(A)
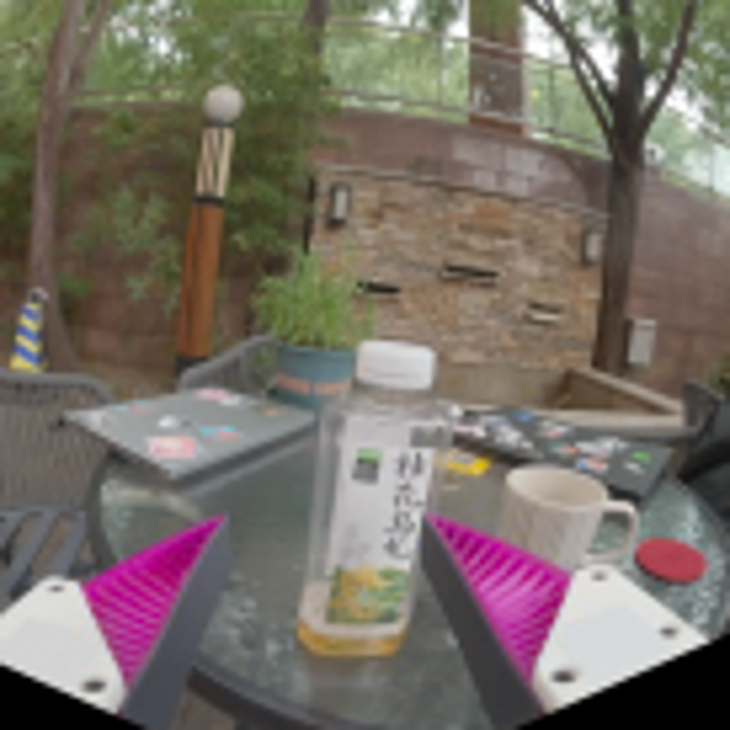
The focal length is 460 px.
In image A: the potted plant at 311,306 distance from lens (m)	0.786
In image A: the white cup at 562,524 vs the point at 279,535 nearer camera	white cup at 562,524
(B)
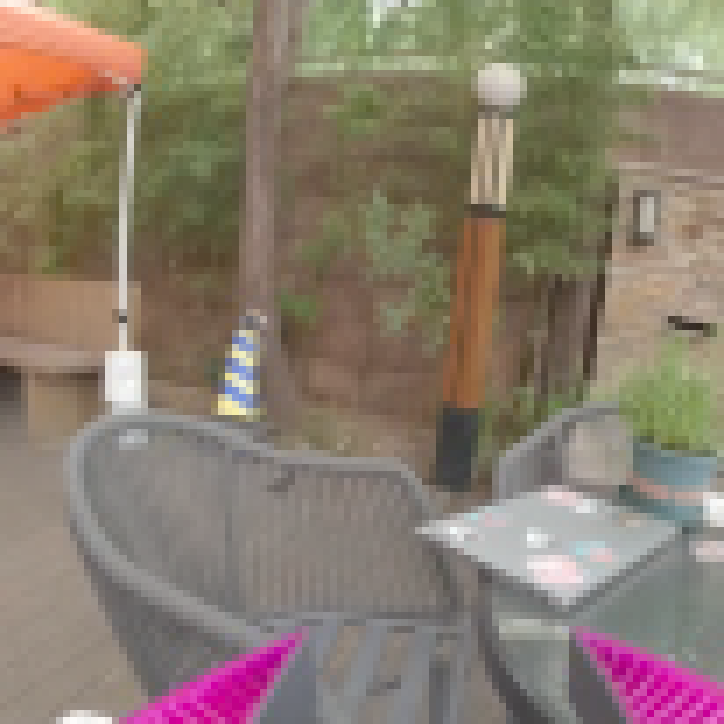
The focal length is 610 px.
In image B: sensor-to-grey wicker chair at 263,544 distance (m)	1.080
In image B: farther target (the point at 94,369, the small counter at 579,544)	point at 94,369
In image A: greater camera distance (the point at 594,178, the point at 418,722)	point at 594,178
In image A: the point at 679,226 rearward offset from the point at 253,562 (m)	3.356
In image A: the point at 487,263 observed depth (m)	3.651
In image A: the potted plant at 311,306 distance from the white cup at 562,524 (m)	0.573
